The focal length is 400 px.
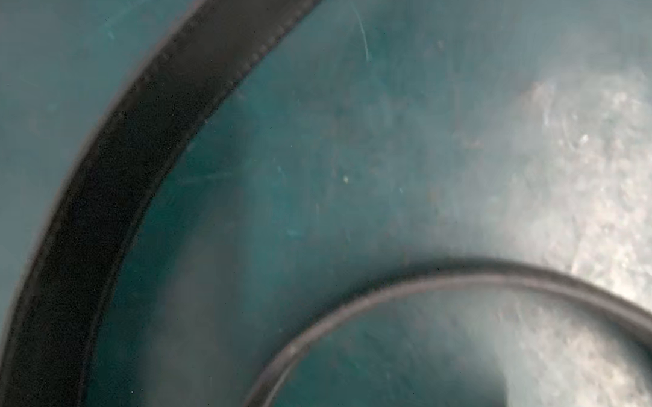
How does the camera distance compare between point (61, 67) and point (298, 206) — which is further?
point (61, 67)

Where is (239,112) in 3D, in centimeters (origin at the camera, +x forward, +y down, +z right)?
(12.4, -2.4, -2.5)

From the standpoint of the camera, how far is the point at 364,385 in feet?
0.375

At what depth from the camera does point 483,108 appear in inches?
4.35

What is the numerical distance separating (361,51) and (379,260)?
0.055 m

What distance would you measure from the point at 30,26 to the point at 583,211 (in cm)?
17.7

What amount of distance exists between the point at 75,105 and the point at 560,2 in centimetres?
14.6

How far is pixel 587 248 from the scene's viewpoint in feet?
0.343

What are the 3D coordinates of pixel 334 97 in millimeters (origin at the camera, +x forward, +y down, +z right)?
(118, -27, 3)

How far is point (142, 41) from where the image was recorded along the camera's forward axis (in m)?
0.134

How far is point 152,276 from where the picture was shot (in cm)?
12.8

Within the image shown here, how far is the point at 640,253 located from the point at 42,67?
0.187 m

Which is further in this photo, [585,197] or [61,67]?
[61,67]

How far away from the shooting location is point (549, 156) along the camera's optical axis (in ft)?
0.351

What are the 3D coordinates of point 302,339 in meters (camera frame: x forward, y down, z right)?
(0.113, 0.037, -0.007)

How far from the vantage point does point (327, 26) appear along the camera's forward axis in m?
0.119

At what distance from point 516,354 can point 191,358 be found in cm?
9.7

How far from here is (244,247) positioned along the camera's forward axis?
4.86 inches

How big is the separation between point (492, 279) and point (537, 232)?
1.8cm

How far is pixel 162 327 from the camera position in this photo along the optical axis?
127 millimetres
